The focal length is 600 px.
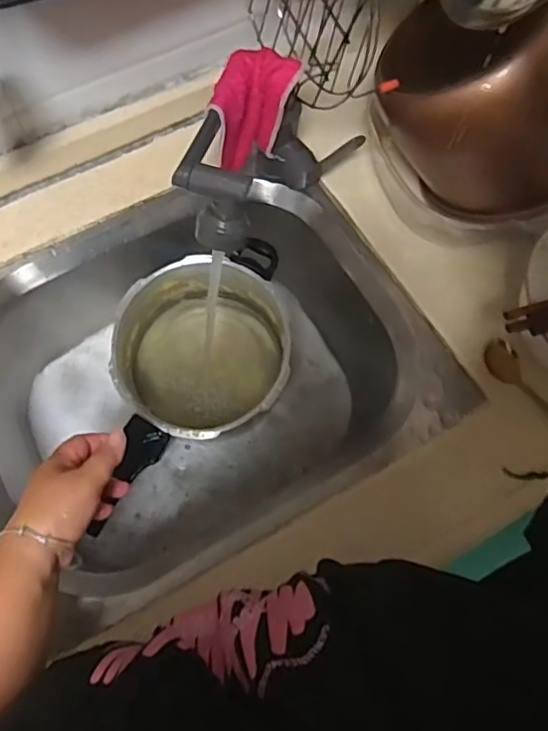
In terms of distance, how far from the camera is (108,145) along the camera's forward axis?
71.4cm

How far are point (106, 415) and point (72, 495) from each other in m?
0.364

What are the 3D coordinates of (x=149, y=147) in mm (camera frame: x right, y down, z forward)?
(-163, -286, 740)

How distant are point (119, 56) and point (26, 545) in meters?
0.535

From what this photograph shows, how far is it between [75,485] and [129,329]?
1.039 feet

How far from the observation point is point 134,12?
61.7 cm

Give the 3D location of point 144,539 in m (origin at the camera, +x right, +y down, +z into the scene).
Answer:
(-0.160, 0.207, 0.759)

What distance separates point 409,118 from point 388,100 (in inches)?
1.17

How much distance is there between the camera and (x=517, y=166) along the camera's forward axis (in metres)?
0.617

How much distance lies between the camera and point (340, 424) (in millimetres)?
829

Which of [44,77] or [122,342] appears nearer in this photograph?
[44,77]

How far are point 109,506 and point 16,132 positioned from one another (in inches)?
17.08

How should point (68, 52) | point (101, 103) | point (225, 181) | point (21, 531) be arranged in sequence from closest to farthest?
1. point (21, 531)
2. point (225, 181)
3. point (68, 52)
4. point (101, 103)

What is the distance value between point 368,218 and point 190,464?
383 millimetres

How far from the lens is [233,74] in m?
0.568

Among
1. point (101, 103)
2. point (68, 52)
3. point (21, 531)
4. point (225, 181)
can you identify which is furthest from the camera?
point (101, 103)

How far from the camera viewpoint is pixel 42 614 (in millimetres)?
447

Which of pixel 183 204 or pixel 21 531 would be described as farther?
pixel 183 204

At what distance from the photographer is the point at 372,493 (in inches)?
23.91

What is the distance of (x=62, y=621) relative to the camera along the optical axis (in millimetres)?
556

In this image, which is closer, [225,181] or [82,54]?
[225,181]

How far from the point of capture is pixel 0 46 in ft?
1.794

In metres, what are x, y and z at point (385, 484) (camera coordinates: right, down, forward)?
(0.104, 0.109, 0.610)
